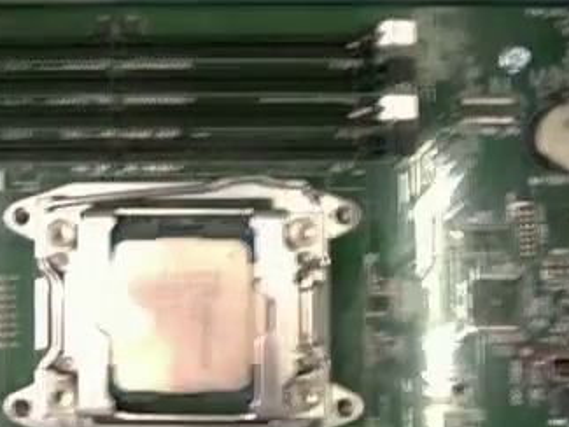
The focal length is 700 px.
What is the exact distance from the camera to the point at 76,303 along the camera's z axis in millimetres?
192

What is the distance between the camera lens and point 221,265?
7.70 inches

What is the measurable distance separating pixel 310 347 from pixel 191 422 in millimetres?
40

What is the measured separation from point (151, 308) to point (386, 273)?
6.9 centimetres

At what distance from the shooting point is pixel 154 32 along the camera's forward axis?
0.201 metres

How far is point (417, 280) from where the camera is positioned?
0.212 m

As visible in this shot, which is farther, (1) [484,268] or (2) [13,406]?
(1) [484,268]

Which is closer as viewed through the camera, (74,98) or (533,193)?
(74,98)

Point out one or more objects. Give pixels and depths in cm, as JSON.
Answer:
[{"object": "cpu", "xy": [181, 314], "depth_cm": 19.4}, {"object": "green motherboard", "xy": [484, 300], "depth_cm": 21.5}]

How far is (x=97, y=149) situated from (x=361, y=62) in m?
0.081

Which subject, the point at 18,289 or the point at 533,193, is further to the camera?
the point at 533,193

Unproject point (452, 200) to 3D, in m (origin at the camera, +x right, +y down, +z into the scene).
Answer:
(0.049, -0.004, 0.214)

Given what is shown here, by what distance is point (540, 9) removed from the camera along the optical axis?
219mm

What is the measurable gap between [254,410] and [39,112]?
106 millimetres

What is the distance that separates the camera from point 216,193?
20.1cm

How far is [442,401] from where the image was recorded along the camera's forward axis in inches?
8.36

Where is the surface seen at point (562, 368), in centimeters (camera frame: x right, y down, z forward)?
(7.6, 4.3, 20.4)

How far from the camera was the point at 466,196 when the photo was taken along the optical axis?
21.5cm
